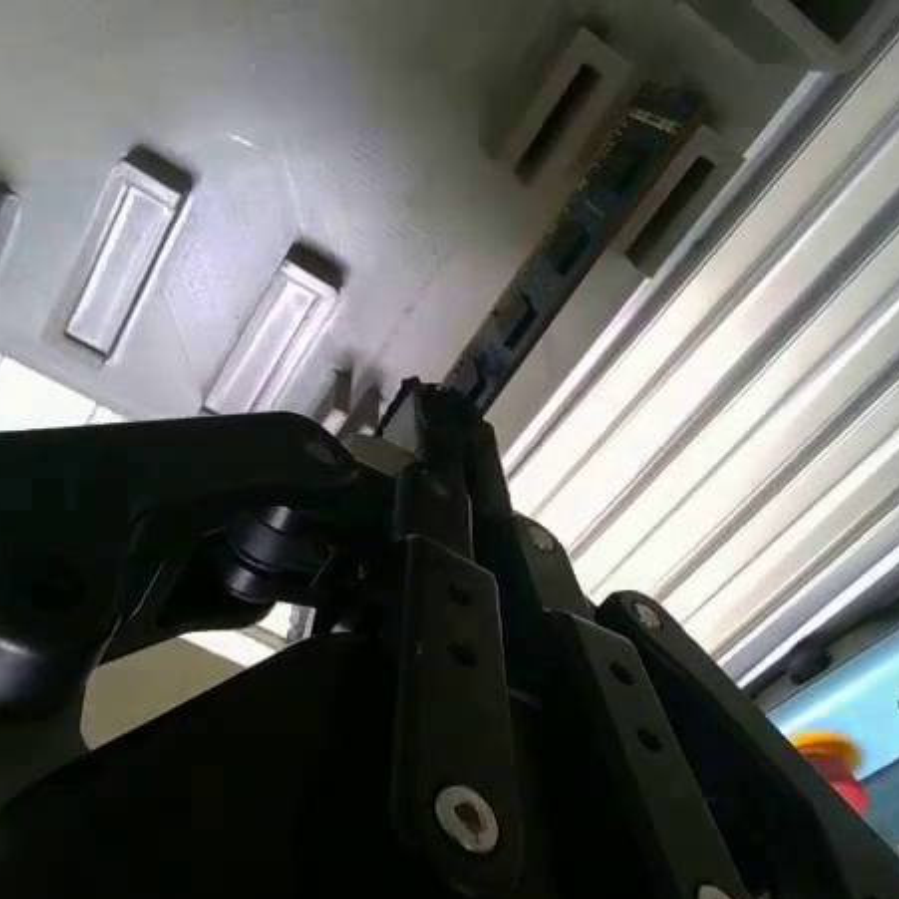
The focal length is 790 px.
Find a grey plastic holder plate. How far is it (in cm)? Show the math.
Position in the image: (128, 238)
Endpoints: (79, 359), (160, 158)
Apparent span = √((160 - 79)² + (359 - 158)²) = 217 px
True span ≈ 6.0 cm
Depth = focal length · true span / apparent span = 790 · 6.0 / 217 = 21.8 cm
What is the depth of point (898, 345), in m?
0.24
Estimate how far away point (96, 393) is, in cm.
23.8
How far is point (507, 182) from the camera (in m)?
0.21
